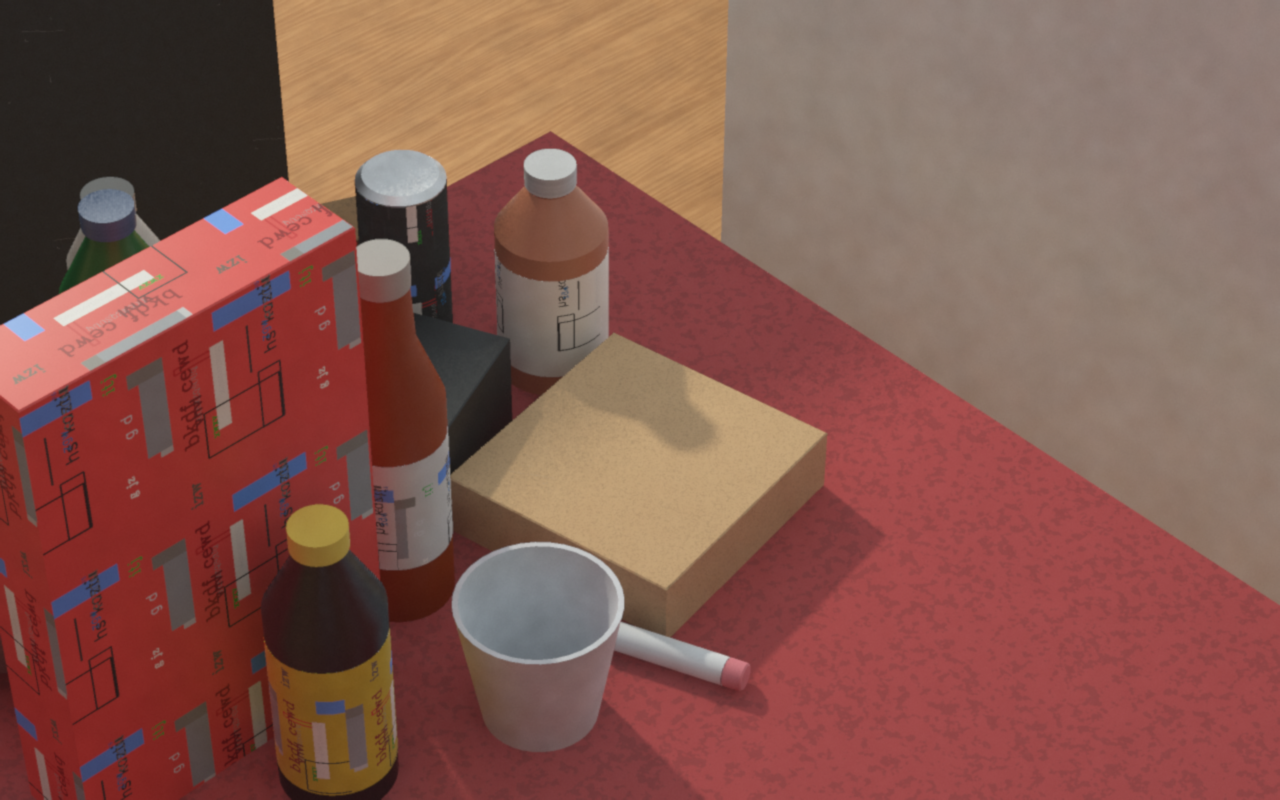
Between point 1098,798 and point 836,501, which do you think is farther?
point 836,501

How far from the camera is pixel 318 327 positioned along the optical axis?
1432 mm

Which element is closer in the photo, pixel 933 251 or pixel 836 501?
pixel 836 501

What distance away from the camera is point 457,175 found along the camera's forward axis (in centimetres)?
300.0

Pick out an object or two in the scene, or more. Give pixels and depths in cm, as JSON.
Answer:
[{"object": "box", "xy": [173, 490], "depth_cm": 141.4}]

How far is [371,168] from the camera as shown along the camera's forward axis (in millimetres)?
1724

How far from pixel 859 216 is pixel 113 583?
79.5 cm

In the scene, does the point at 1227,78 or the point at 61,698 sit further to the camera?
the point at 1227,78

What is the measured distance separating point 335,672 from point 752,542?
0.300 metres

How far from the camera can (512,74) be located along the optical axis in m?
3.133

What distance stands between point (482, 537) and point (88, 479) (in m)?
0.351

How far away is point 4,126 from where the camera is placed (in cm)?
207.8

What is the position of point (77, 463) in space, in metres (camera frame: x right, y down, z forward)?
(-0.256, 0.029, 1.357)

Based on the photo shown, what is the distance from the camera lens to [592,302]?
174.5cm

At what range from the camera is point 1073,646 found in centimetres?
162.5

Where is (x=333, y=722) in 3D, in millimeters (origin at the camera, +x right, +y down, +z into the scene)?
(-153, 161, 1486)

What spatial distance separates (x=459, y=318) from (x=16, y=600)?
0.473 meters

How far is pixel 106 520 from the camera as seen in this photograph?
139.1 cm
